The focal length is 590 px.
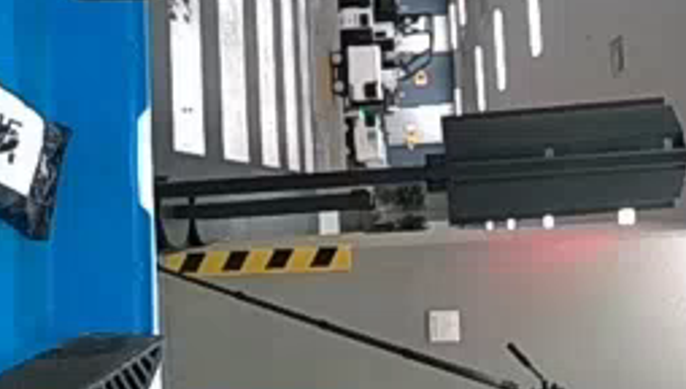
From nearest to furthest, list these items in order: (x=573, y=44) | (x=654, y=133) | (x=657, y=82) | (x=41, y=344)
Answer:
1. (x=41, y=344)
2. (x=654, y=133)
3. (x=657, y=82)
4. (x=573, y=44)

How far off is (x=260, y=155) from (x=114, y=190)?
3898 millimetres

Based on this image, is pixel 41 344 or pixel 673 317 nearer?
pixel 41 344

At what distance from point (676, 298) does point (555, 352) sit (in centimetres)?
54.1

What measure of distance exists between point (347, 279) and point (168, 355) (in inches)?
32.87

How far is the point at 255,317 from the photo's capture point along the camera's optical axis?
2.550m

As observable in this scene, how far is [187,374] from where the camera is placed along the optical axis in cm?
258.2

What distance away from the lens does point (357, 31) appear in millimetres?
8780

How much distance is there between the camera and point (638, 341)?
234.9cm

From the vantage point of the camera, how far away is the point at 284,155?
5.166 metres

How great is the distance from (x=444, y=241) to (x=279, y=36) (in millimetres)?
3289

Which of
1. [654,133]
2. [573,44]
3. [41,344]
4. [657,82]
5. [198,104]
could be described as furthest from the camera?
[573,44]

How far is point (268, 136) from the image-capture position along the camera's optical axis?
15.159 feet

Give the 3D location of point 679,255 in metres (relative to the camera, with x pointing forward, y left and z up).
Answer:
(2.320, -1.373, -0.249)

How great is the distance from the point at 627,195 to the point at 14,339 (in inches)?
67.68

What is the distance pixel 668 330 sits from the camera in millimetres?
2334

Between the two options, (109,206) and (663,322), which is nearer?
(109,206)

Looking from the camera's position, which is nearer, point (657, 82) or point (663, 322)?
point (663, 322)

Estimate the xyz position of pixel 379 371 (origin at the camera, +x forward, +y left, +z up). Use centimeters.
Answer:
(247.8, -15.5, -73.4)

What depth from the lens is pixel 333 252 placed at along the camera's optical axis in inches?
99.04

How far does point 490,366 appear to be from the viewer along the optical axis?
7.952 ft

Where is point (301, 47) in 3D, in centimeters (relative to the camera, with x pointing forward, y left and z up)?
(624.1, 44.2, 158.0)

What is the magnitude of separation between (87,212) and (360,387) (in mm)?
2174
